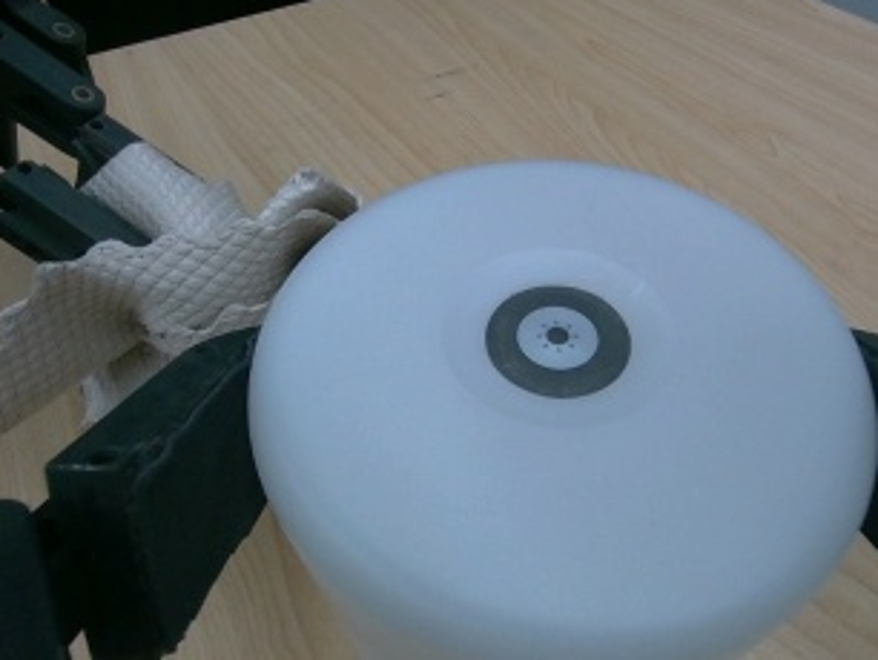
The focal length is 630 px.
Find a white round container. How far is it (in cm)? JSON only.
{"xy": [563, 400], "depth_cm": 6.9}
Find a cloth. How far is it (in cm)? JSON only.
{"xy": [127, 305], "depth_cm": 13.4}
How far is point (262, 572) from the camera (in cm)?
18.0
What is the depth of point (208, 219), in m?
0.140
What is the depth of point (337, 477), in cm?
6.4
